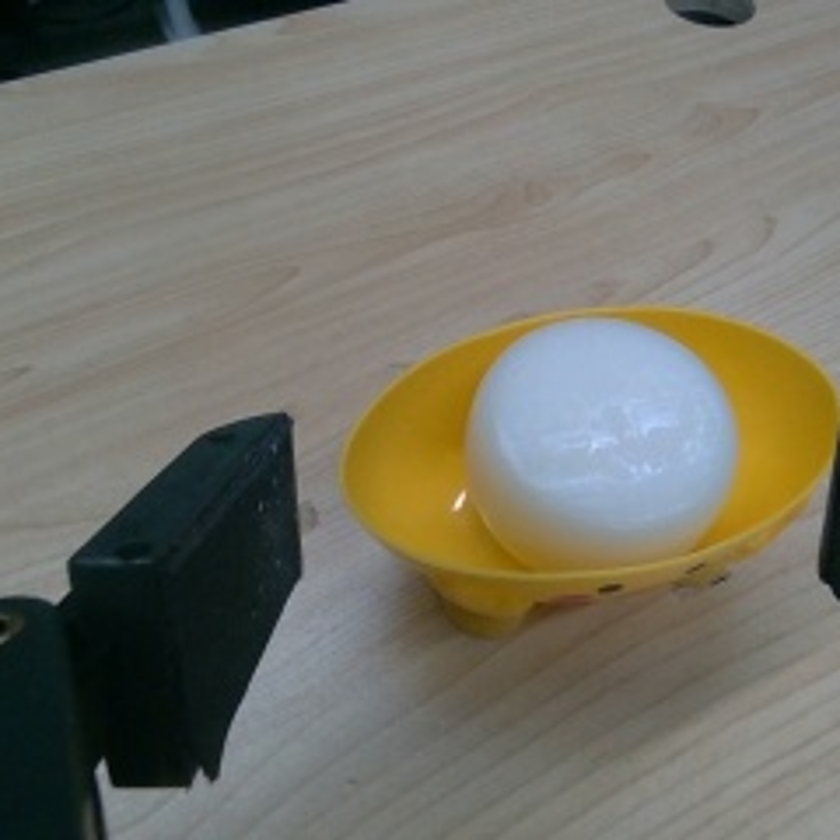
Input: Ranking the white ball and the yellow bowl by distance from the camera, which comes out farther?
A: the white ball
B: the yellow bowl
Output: B
